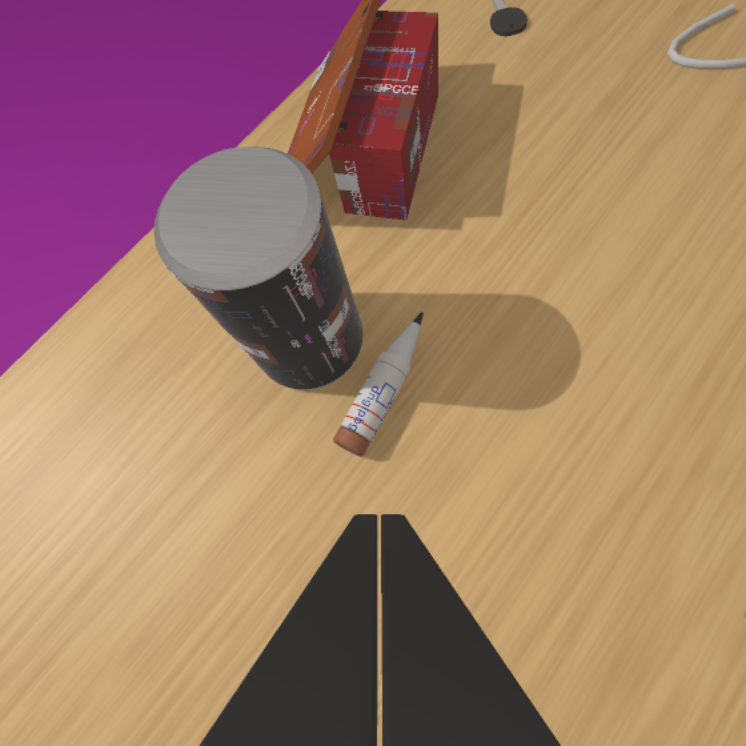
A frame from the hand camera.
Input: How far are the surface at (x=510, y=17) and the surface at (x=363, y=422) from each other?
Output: 13.1 inches
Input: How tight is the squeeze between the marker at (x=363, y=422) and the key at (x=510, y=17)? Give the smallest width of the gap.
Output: 9.6 inches
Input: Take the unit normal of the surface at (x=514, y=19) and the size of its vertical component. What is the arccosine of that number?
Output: 1°
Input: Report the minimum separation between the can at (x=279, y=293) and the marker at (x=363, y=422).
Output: 0.5 inches
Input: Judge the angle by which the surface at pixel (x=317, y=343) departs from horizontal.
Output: 90°
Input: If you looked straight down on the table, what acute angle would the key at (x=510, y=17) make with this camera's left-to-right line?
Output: 78°
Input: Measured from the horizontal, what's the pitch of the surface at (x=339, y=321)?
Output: 90°
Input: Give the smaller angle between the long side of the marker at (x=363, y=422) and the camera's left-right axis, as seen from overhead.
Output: 62°
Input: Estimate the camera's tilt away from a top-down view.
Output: 22°
